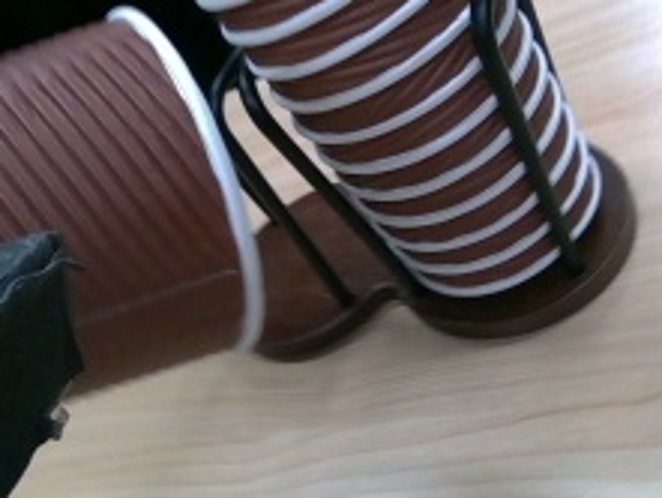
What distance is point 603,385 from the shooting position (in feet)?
0.736

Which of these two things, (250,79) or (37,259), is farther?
(250,79)

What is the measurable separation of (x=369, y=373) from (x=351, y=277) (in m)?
0.050

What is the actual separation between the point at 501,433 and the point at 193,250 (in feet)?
0.484

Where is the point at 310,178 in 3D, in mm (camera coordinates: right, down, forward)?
(-8, -26, 241)

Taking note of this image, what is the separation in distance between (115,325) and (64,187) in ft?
0.100

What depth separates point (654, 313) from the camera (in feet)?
0.761

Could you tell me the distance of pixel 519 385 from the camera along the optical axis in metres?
0.241

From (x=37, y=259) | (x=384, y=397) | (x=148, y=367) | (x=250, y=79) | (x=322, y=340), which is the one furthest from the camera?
(x=322, y=340)

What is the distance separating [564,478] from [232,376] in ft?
0.553

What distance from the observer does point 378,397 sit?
0.270 m

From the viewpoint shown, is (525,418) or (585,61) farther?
(585,61)

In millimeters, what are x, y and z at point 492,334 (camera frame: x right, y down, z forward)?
(63, 33, 256)

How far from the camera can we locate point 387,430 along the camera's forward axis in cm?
25.7

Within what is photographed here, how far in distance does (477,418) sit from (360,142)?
0.110 metres

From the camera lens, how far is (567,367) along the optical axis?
0.236m

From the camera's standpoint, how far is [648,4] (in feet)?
1.155

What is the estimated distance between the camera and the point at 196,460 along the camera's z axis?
11.81 inches

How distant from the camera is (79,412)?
0.371m

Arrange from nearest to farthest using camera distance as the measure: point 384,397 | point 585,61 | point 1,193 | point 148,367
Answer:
point 1,193, point 148,367, point 384,397, point 585,61

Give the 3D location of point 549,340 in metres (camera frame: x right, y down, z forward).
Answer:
(0.082, 0.034, 0.247)

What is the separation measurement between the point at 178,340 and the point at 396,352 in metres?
0.152

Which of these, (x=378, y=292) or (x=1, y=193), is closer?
(x=1, y=193)
